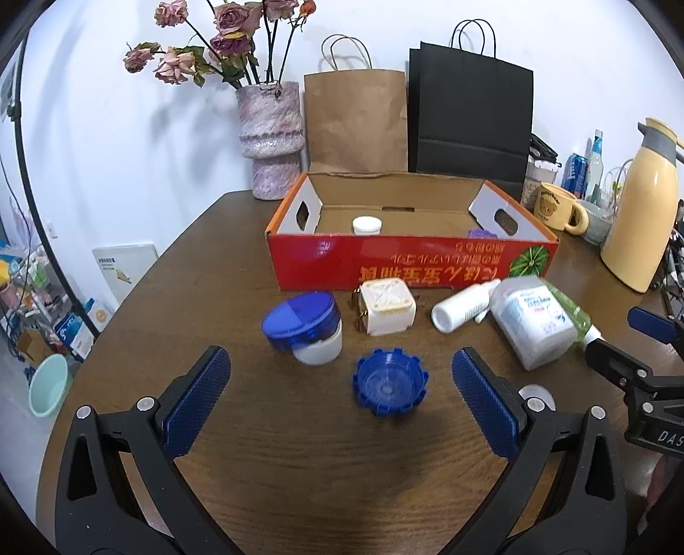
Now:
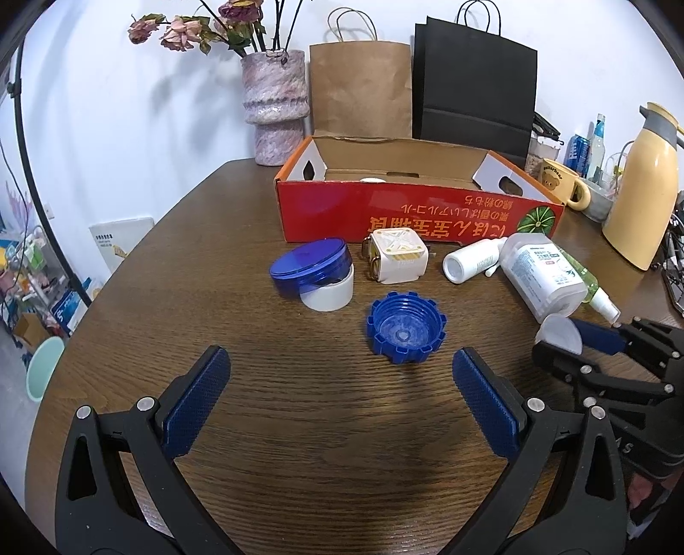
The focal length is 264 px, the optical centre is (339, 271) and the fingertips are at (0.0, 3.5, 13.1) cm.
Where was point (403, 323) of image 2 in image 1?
[388, 377]
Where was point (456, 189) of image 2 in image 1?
[446, 238]
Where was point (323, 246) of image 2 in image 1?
[313, 304]
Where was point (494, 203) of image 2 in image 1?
[486, 248]
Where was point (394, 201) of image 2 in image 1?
[385, 249]
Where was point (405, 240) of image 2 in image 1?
[393, 293]
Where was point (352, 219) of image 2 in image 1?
[343, 268]
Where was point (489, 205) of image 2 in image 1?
[480, 250]
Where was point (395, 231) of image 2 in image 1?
[384, 283]
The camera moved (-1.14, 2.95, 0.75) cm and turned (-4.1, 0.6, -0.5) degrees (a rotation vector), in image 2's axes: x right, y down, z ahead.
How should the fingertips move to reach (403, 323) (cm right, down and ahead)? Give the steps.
Same point in image 1: (388, 377)
Lens distortion: too large to triangulate
Depth ≈ 17.5 cm
Right of the camera ≈ 4.3 cm
Down from the camera ≈ 3.6 cm
From the fingertips = (right, down, depth) - fingertips = (4.3, 3.6, 17.5) - (0.0, 3.5, 13.1) = (4.3, 0.1, 4.4) cm
Between the fingers? no
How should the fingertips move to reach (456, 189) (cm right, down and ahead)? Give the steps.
Same point in image 1: (446, 238)
Lens distortion: too large to triangulate
Depth ≈ 21.9 cm
Right of the camera ≈ 10.8 cm
Down from the camera ≈ -7.5 cm
From the fingertips = (right, down, depth) - fingertips = (10.8, -7.5, 21.9) - (0.0, 3.5, 13.1) = (10.8, -11.0, 8.8) cm
Between the fingers? no
